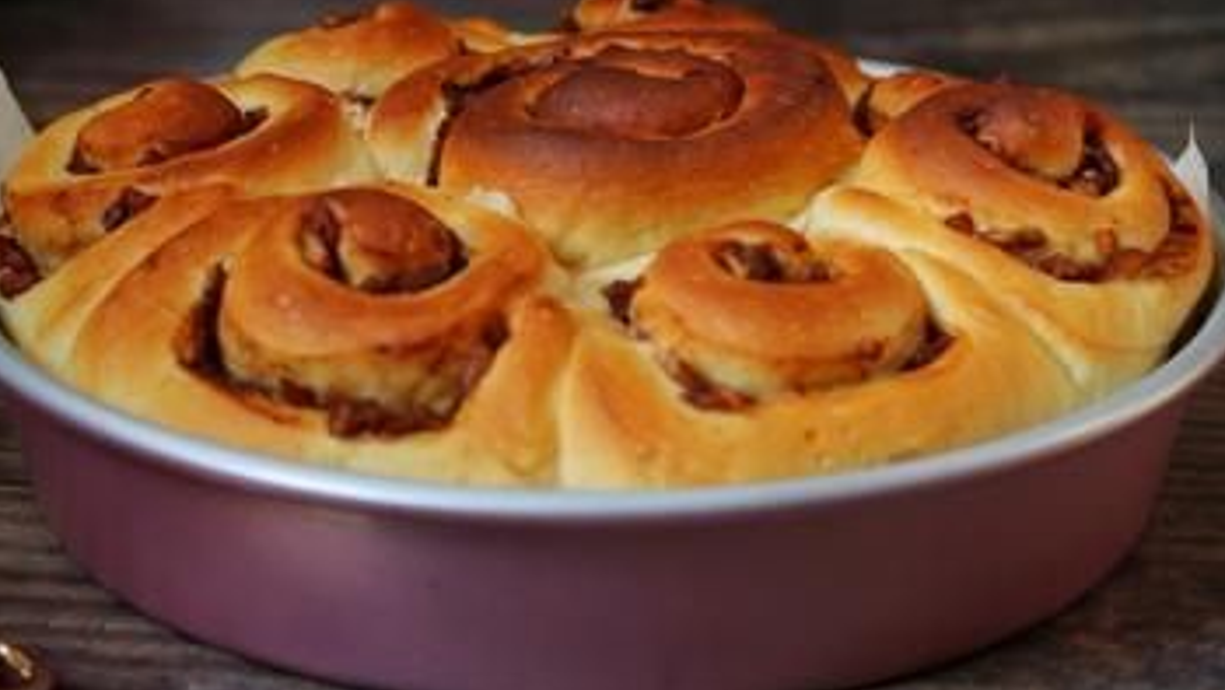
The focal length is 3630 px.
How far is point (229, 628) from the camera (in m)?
0.610
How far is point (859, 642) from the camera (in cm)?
59.3
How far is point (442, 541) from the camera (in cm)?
57.4
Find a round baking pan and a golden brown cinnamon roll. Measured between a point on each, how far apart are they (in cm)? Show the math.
Round baking pan: pixel (596, 544), depth ≈ 56.8 cm
Golden brown cinnamon roll: pixel (344, 334), depth ≈ 58.3 cm
Offset in the image plane ≈ 5.2 cm
Depth offset = 58.3 - 56.8 = 1.5 cm
Straight-line distance = √(offset in the image plane² + depth offset²) = √(5.2² + 1.5²) = 5.4 cm
